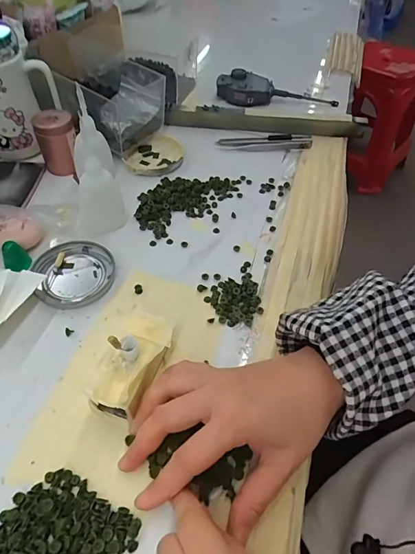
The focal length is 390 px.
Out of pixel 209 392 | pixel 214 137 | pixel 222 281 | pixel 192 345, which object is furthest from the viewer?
pixel 214 137

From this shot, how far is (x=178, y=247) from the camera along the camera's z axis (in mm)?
412

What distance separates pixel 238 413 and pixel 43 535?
14.2 cm

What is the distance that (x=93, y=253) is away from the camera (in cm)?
40.2

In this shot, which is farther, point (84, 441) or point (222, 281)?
point (222, 281)

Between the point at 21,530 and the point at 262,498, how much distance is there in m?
0.152

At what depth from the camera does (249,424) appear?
245 millimetres

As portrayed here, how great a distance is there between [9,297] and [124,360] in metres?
0.129

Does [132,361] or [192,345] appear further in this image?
[192,345]

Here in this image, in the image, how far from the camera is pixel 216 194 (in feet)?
1.537

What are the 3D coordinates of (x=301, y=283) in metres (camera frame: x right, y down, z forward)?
(0.093, 0.006, 0.385)

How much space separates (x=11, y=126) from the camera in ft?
1.534

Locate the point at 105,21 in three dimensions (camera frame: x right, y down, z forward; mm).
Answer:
(-167, -418, 639)

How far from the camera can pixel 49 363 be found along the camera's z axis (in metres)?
0.325

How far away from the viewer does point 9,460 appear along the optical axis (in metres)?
0.277

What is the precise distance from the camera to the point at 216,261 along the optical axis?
0.398m

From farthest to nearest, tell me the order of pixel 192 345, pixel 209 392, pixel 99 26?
pixel 99 26
pixel 192 345
pixel 209 392

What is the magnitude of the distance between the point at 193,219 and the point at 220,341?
16.1 cm

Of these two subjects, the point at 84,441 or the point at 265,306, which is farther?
the point at 265,306

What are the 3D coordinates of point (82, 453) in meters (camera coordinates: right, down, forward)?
(-0.089, 0.126, 0.278)

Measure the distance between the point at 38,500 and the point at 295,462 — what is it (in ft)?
0.559

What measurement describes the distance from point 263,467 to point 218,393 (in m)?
0.055

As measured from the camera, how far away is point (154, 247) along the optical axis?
16.28 inches
